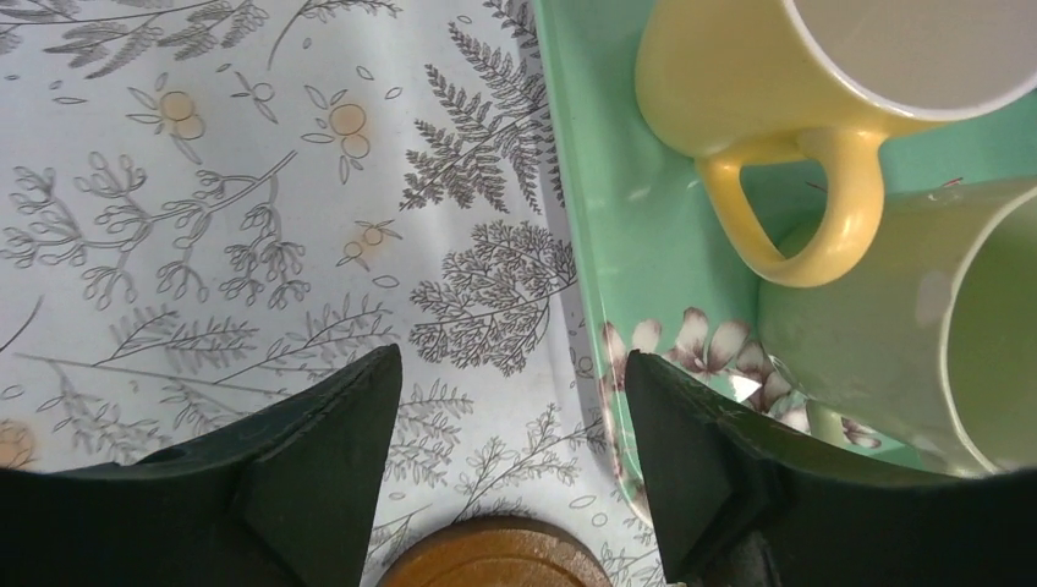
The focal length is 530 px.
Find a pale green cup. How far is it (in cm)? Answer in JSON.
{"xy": [881, 318], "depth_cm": 14.9}
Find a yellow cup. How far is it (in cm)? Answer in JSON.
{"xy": [734, 73], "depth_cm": 12.9}
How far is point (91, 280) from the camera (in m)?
0.182
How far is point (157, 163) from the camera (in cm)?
18.3
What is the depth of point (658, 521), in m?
0.117
